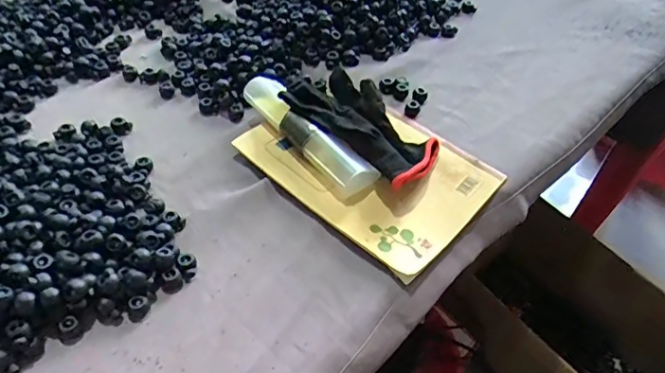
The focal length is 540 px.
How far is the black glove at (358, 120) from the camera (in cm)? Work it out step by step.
Opposite edges: (297, 80), (427, 175)
True size ≈ 14.5 cm
Apparent size = √((427 - 297)² + (175 - 80)²) = 161 px
Depth = focal length · true size / apparent size = 540 · 14.5 / 161 = 48.6 cm
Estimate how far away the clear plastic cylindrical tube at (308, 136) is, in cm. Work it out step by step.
Opposite edges: (252, 78), (363, 189)
True size ≈ 14.1 cm
Apparent size = √((363 - 252)² + (189 - 78)²) = 157 px
Depth = focal length · true size / apparent size = 540 · 14.1 / 157 = 48.5 cm
